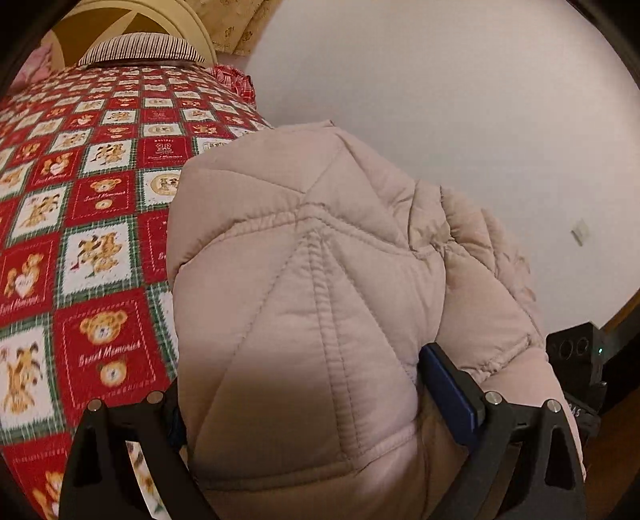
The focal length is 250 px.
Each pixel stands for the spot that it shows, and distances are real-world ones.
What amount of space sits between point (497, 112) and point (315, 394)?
4.057 feet

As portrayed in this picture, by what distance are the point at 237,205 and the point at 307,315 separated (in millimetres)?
54

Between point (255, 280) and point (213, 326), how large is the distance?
22 mm

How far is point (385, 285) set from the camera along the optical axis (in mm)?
102

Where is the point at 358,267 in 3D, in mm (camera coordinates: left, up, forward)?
(-15, 2, 98)

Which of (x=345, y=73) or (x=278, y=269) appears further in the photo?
(x=345, y=73)

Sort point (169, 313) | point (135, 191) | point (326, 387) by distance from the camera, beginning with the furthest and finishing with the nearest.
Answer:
1. point (135, 191)
2. point (169, 313)
3. point (326, 387)

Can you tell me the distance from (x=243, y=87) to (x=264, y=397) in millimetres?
1519

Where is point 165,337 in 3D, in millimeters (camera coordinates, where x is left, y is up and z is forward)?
(122, -50, 159)

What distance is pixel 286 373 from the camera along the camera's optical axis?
2.84 inches

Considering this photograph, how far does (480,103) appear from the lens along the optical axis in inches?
28.57

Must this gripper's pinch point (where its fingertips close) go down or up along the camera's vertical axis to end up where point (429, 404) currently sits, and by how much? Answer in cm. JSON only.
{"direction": "down", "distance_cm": 2.3}

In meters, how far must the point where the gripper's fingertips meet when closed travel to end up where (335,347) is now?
0.05

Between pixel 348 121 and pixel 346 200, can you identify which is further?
pixel 348 121

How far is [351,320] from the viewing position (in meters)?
0.09

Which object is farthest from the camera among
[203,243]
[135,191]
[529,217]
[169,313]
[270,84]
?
[270,84]

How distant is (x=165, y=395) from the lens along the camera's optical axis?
69 mm

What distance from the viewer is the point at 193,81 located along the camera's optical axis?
58.2 centimetres

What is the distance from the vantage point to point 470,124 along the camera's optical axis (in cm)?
79.7

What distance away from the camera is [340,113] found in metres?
1.26

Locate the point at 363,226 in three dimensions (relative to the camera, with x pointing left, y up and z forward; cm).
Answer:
(-1.9, 2.2, 11.1)

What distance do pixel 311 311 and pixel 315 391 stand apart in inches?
1.06

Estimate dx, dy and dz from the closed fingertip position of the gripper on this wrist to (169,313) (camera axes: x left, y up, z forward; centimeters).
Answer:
(12.5, 0.2, 4.3)

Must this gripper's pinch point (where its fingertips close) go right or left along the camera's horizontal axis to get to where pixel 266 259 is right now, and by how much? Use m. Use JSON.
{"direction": "left", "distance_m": 0.020}

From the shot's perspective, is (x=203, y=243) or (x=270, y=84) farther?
(x=270, y=84)

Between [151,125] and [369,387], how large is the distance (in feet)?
1.71

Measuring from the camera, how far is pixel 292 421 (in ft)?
0.22
